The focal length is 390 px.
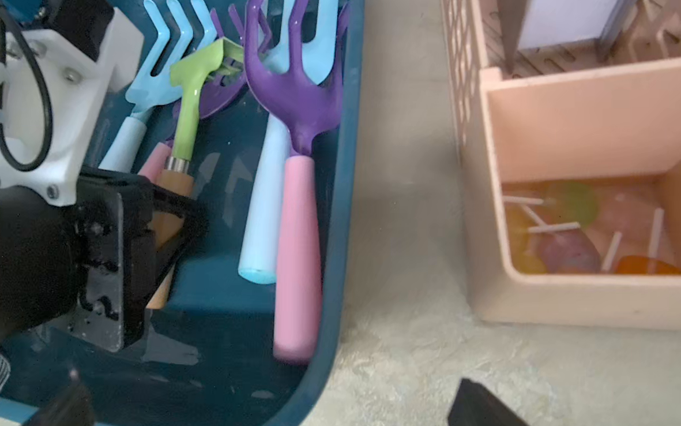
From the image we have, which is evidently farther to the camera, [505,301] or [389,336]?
[389,336]

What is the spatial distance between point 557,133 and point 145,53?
31.7cm

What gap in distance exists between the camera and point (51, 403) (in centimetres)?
7.8

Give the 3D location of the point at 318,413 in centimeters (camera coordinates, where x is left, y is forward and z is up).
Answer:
(1.3, 20.8, -9.7)

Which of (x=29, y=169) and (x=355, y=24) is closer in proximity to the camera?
(x=29, y=169)

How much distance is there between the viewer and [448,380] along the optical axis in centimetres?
20.4

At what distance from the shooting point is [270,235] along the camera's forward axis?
0.732 feet

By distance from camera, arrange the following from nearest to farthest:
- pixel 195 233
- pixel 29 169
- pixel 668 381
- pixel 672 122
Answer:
1. pixel 29 169
2. pixel 672 122
3. pixel 668 381
4. pixel 195 233

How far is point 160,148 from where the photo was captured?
0.245 metres

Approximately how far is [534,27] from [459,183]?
87 mm

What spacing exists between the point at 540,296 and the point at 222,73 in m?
0.236

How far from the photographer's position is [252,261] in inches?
8.58

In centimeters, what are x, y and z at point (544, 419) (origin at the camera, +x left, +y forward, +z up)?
(-8.7, 19.4, -8.4)

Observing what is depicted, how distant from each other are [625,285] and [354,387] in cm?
13.1

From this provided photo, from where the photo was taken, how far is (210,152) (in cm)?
27.5

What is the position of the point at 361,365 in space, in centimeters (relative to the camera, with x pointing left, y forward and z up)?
(-0.9, 21.3, -7.4)

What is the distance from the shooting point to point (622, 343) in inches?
7.87

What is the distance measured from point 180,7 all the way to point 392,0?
171 millimetres

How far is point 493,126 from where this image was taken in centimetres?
16.5

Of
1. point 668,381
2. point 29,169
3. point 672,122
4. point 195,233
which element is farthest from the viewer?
point 195,233

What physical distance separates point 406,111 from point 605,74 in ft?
0.435

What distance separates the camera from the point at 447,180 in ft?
0.791
